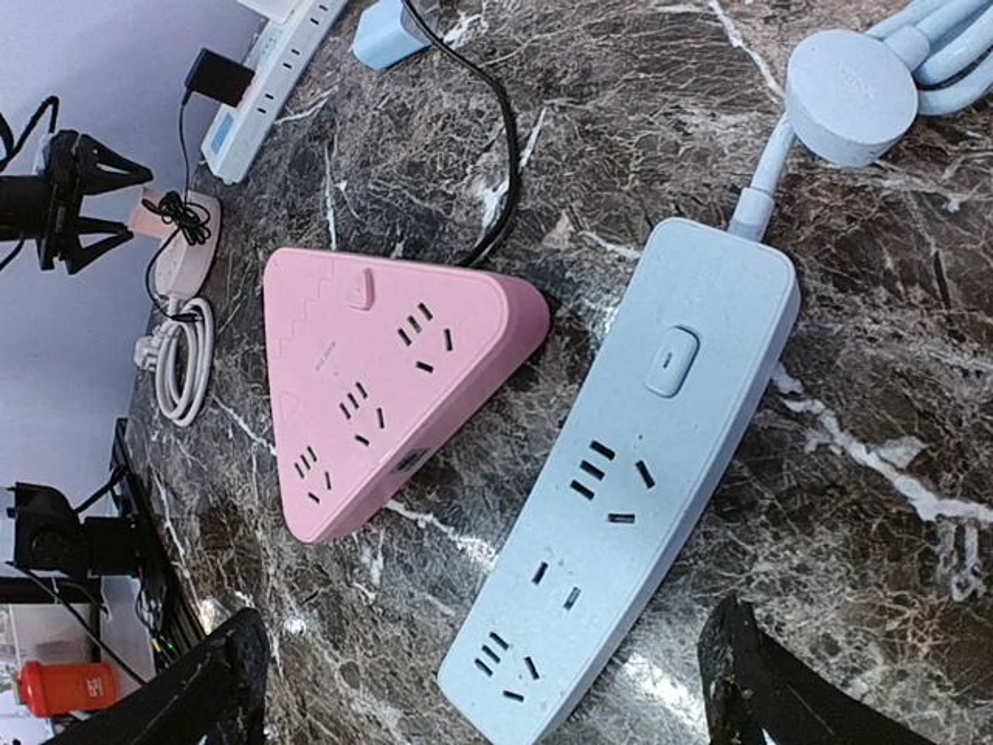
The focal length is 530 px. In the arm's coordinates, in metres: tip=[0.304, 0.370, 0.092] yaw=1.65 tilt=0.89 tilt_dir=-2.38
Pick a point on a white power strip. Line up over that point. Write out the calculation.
White power strip: pixel (671, 395)
Going straight down, the gripper lands at: (603, 593)
Error right in the picture ≈ 0.021 m
Error up in the picture ≈ 0.052 m
Picture right, in the arm's axes = (cos(yaw), sin(yaw)) = (cos(1.65), sin(1.65)) = (-0.079, 0.997)
Picture up, in the arm's axes = (-sin(yaw), cos(yaw)) = (-0.997, -0.079)
Move = error right × picture right + error up × picture up = 0.021 × (-0.079, 0.997) + 0.052 × (-0.997, -0.079) = (-0.054, 0.017) m
Goal = tip + move = (0.304, 0.370) + (-0.054, 0.017) = (0.250, 0.387) m
Distance to move = √((-0.054)² + 0.017²) = 0.057 m
Already lined up (within 0.02 m)? 0.057 ≥ 0.02, so no
